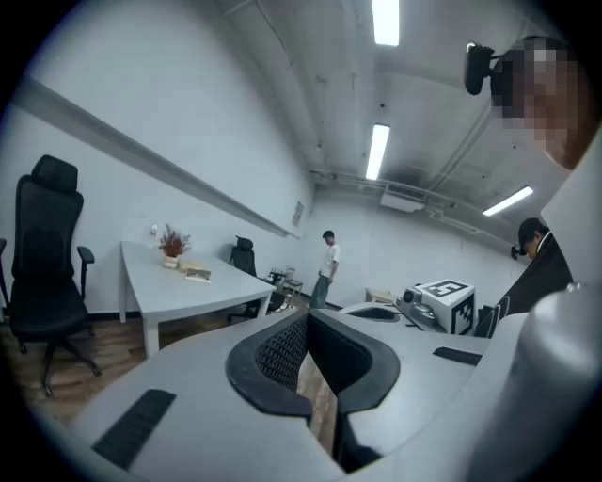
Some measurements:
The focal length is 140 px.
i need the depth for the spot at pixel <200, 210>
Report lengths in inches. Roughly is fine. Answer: That's 52 inches.
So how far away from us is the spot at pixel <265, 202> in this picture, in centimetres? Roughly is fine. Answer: I'd estimate 208 centimetres.
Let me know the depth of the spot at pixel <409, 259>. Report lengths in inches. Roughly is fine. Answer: About 113 inches.
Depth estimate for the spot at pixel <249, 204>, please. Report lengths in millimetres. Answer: It's roughly 1786 millimetres from the lens.
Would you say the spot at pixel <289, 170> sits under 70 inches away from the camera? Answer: No
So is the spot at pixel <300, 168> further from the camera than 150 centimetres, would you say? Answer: Yes
